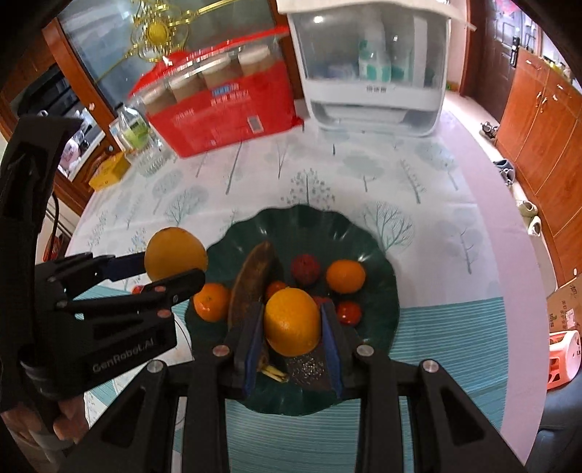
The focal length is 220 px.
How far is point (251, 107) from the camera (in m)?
0.337
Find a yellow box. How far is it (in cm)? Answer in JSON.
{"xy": [110, 173], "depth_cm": 47.1}
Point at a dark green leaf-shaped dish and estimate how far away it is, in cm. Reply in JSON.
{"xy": [298, 230], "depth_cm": 27.3}
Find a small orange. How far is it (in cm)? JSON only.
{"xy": [346, 275], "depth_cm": 21.3}
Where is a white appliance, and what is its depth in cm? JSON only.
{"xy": [389, 87], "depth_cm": 25.1}
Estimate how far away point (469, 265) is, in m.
0.219
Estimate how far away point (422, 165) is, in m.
0.303
